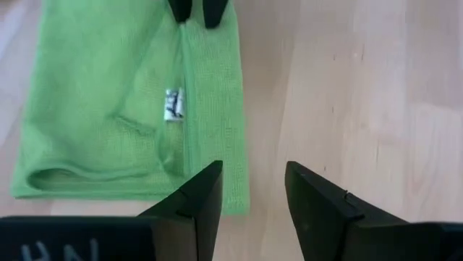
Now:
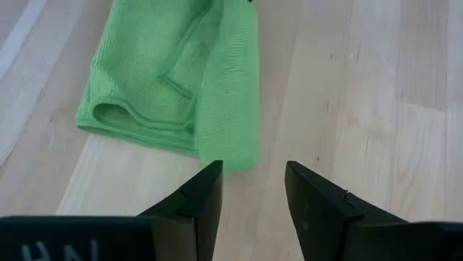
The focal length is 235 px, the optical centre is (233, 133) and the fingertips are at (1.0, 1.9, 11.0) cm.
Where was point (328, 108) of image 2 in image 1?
[334, 114]
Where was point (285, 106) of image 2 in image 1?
[286, 114]
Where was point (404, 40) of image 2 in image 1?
[412, 36]
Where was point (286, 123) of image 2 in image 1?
[288, 132]
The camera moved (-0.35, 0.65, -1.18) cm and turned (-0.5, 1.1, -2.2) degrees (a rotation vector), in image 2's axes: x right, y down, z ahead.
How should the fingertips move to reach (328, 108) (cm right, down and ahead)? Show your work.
In image 1: (334, 114)
Lens distortion: small
Corrected for the turn = (334, 114) rotated by (0.5, -1.1, 2.2) degrees = (329, 116)
Shift in y = 116 - 108 = 8 px, too small to triangulate
Estimated depth ~ 19.4 cm
Right of the camera = (x - centre x) * depth / focal length = (328 - 233) * 19.4 / 235 = 7.8 cm
Down from the camera = (y - centre y) * depth / focal length = (108 - 133) * 19.4 / 235 = -2.1 cm
Offset = (right, down, depth) - fingertips = (7.8, -2.1, 19.4) - (1.0, 1.9, 11.0) = (6.8, -4.0, 8.4) cm
Between the fingers? no
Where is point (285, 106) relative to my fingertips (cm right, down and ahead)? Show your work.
In image 1: (286, 114)
Lens distortion: small
Corrected for the turn = (286, 114) rotated by (0.5, -1.1, 2.2) degrees = (282, 114)
Shift in y = 114 - 106 = 8 px, too small to triangulate
Estimated depth ~ 19.2 cm
Right of the camera = (x - centre x) * depth / focal length = (285 - 233) * 19.2 / 235 = 4.2 cm
Down from the camera = (y - centre y) * depth / focal length = (106 - 133) * 19.2 / 235 = -2.2 cm
Offset = (right, down, depth) - fingertips = (4.2, -2.2, 19.2) - (1.0, 1.9, 11.0) = (3.2, -4.1, 8.2) cm
Between the fingers? no
